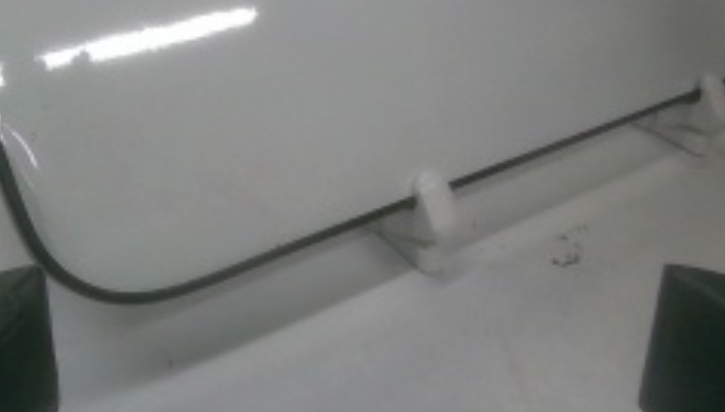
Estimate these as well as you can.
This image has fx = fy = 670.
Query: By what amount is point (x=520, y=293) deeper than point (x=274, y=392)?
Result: 50 mm
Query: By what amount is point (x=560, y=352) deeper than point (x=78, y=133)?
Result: 53 mm
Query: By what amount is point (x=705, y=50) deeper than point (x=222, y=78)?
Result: 136 mm
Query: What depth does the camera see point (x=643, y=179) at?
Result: 310 mm
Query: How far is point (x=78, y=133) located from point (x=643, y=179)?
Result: 242 mm
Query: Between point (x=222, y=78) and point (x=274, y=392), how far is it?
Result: 92 mm
